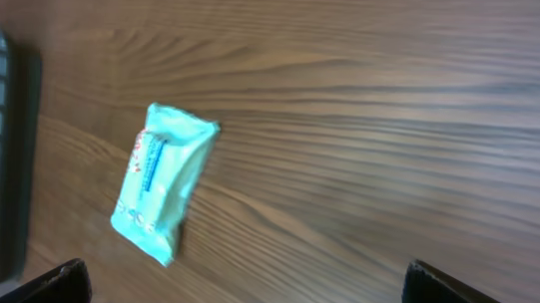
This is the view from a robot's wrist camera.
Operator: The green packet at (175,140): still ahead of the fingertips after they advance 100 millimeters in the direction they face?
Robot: Yep
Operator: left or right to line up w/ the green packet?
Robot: left
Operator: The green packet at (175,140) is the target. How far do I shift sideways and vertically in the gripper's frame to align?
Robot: Left: 61 millimeters and down: 29 millimeters
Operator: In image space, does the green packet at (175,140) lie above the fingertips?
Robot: Yep
